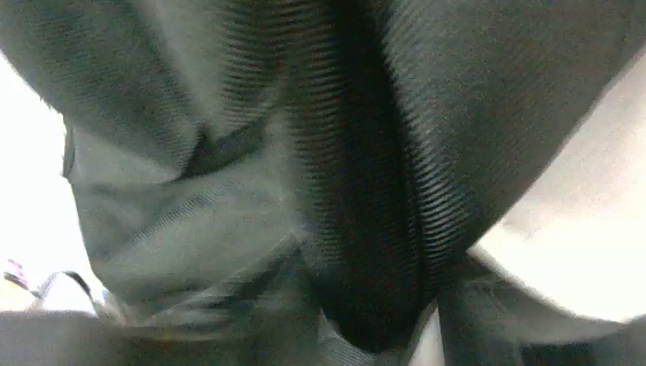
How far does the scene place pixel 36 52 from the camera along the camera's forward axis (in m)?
0.154

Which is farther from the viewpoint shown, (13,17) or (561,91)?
(13,17)

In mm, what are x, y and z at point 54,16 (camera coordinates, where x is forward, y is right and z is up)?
(149, -75, 47)

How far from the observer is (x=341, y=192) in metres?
0.094

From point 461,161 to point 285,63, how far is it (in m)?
0.037

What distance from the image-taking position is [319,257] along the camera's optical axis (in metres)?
0.102

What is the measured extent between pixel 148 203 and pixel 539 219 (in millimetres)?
163

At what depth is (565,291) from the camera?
0.135m

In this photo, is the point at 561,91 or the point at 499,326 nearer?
the point at 499,326

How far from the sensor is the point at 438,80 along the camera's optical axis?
8.5cm

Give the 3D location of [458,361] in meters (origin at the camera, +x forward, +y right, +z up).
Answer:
(0.093, 0.026, -0.034)

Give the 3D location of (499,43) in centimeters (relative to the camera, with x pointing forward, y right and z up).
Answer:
(8.3, 3.1, 2.5)

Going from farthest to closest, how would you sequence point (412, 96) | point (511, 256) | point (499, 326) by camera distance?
1. point (511, 256)
2. point (412, 96)
3. point (499, 326)

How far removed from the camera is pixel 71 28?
0.150m

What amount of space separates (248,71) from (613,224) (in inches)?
3.92

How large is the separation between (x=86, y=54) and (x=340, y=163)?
0.335ft

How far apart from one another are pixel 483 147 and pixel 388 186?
20 millimetres

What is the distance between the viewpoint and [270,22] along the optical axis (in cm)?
8.3

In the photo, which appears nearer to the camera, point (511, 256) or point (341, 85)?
point (341, 85)

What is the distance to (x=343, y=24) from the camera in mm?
84

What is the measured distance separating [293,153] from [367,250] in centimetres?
2.6

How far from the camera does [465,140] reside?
9.0 cm

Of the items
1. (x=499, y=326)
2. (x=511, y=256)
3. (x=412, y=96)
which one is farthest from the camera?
(x=511, y=256)
